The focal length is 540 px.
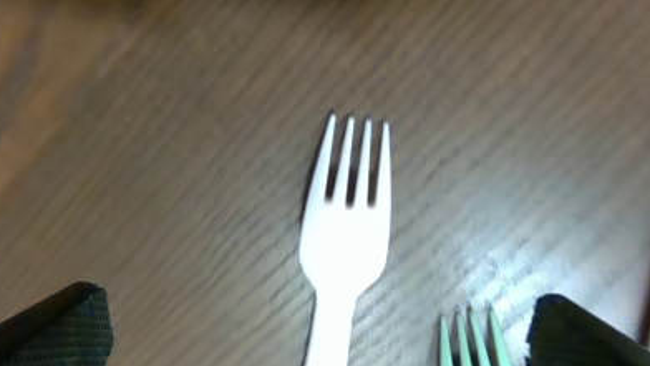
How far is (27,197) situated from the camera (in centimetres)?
16.8

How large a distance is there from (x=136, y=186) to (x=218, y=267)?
0.036 m

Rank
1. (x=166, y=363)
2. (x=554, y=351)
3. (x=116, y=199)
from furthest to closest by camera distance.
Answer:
(x=166, y=363) > (x=116, y=199) > (x=554, y=351)

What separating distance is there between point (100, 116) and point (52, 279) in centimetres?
6.0

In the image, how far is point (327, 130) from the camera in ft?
0.509

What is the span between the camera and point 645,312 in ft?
0.576

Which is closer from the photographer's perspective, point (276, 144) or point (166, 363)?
point (276, 144)

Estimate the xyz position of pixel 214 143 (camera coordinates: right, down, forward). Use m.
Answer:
(-0.033, -0.012, 0.159)

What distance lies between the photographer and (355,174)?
159mm

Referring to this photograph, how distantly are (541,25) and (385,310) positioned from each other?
9.9cm

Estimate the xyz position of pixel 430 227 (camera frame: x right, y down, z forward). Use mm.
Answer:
(32, 13, 167)

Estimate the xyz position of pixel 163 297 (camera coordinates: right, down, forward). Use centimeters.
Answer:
(-5.3, 3.7, 17.9)

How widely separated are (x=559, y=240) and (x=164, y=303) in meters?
0.127

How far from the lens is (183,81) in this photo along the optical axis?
0.153 metres

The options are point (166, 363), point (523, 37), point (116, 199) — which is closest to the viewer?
point (523, 37)

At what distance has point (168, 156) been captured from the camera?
16.1cm

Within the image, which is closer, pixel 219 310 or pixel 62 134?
pixel 62 134

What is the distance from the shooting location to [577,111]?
0.152 metres

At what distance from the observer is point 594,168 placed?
0.158 m

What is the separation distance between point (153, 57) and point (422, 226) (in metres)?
0.094

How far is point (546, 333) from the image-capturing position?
0.301ft

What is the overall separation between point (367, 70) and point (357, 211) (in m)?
0.040

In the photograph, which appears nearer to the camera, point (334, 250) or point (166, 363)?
point (334, 250)
